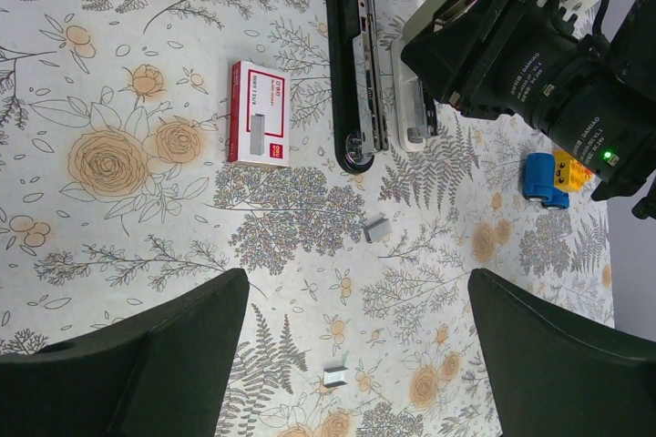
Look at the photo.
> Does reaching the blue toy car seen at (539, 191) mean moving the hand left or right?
right
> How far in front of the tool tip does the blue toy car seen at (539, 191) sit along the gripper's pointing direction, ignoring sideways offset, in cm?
26.0
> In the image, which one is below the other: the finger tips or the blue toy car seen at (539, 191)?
the finger tips
